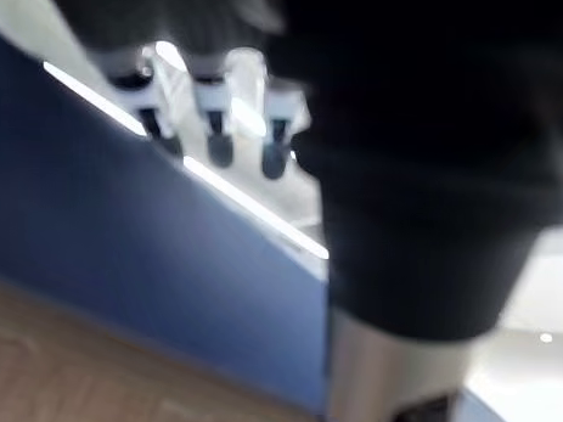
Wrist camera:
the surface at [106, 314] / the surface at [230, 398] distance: 5.1 centimetres
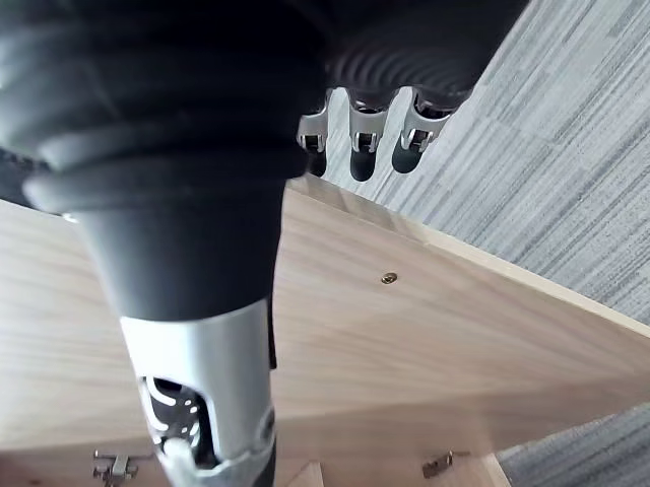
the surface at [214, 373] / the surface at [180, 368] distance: 0.7 centimetres
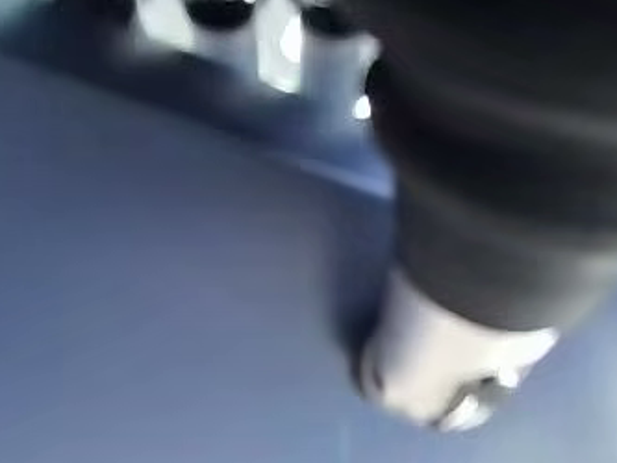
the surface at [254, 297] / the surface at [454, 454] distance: 7.2 centimetres
